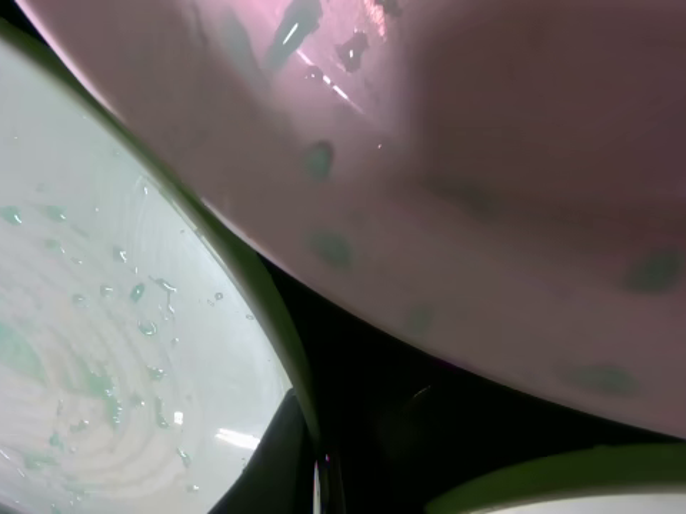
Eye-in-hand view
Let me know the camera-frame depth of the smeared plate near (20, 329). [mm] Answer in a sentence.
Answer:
From the viewpoint of this photo, the smeared plate near (20, 329) is 120 mm away.
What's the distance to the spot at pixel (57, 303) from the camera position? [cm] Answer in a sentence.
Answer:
The spot at pixel (57, 303) is at a depth of 11.3 cm.
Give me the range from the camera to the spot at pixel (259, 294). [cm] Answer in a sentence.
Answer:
From the viewpoint of this photo, the spot at pixel (259, 294) is 9.8 cm away.
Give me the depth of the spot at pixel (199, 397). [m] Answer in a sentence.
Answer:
From where the picture was taken, the spot at pixel (199, 397) is about 0.114 m away.
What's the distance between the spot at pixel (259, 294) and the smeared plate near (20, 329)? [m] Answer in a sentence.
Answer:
The spot at pixel (259, 294) and the smeared plate near (20, 329) are 0.074 m apart.
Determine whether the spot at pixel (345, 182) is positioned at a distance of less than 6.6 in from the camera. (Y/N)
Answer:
Y.
